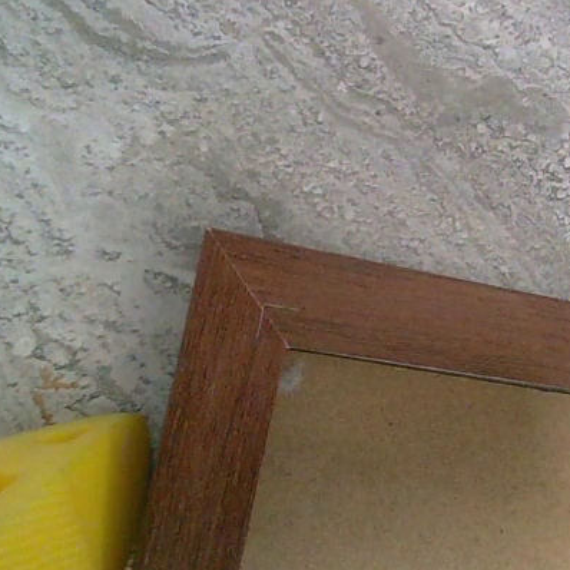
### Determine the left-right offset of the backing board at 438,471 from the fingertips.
For the backing board at 438,471: 0.013 m right.

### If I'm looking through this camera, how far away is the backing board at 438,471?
It's about 0.096 m away.

